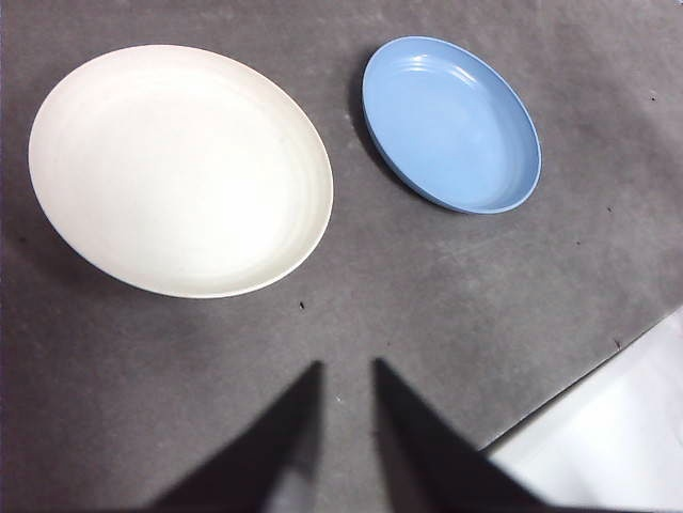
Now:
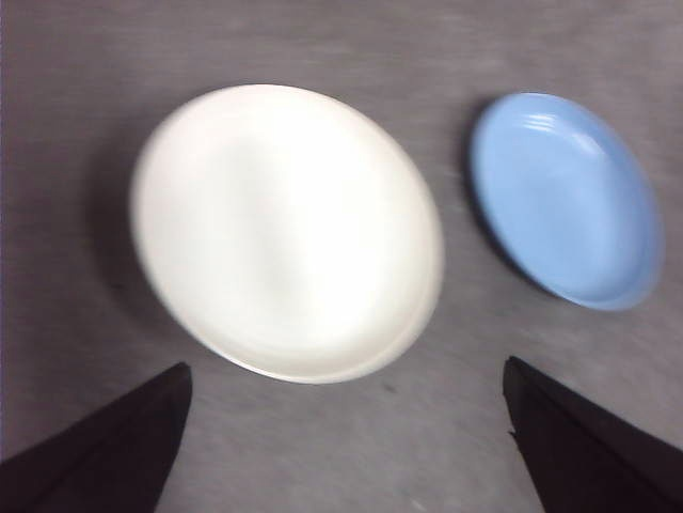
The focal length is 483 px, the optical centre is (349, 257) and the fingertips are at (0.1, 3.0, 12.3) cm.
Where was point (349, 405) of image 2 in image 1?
[264, 323]
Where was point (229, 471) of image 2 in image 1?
[151, 391]
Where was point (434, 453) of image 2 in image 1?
[350, 355]
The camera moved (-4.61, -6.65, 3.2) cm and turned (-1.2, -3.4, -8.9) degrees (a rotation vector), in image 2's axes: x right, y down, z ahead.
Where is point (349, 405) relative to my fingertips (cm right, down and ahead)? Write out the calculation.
Same point in image 1: (264, 323)
Lens distortion: small
Without the rotation = (264, 323) rotated by (1.2, 3.4, 8.9) degrees = (285, 301)
Disparity in y = 301 − 405 = -104 px
Pixels from centre = 301 − 257 = 44 px
Depth = (focal length × move down − pixels from centre × move ahead) / disparity = (483 × (-6.65) − 44 × 3.2) / (-104) = (-3211.95 − 140.8) / (-104) = -3352.75 / (-104) = 32.2 cm
Right of the camera = (x − centre x) × depth / focal length = (349 − 349) × 32.2 / 483 = 0.0 cm
Down from the camera = (y − centre y) × depth / focal length = (405 − 257) × 32.2 / 483 = 9.9 cm
Offset = (right, down, depth) − fingertips = (0.0, 9.9, 32.2) − (0.1, 3.0, 12.3) = (-0.1, 6.9, 19.9) cm
Would the fingertips close on that exact spot? no
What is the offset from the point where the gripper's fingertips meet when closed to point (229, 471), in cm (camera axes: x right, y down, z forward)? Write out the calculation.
Same point in image 1: (151, 391)
Lens distortion: small
Without the rotation = (151, 391) rotated by (1.2, 3.4, 8.9) degrees = (168, 348)
Disparity in y = 348 − 471 = -123 px
Pixels from centre = 348 − 257 = 91 px
Depth = (focal length × move down − pixels from centre × move ahead) / disparity = (483 × (-6.65) − 91 × 3.2) / (-123) = (-3211.95 − 291.2) / (-123) = -3503.15 / (-123) = 28.5 cm
Right of the camera = (x − centre x) × depth / focal length = (229 − 349) × 28.5 / 483 = -7.1 cm
Down from the camera = (y − centre y) × depth / focal length = (471 − 257) × 28.5 / 483 = 12.6 cm
Offset = (right, down, depth) − fingertips = (-7.1, 12.6, 28.5) − (0.1, 3.0, 12.3) = (-7.2, 9.6, 16.2) cm
Would the fingertips close on that exact spot? no
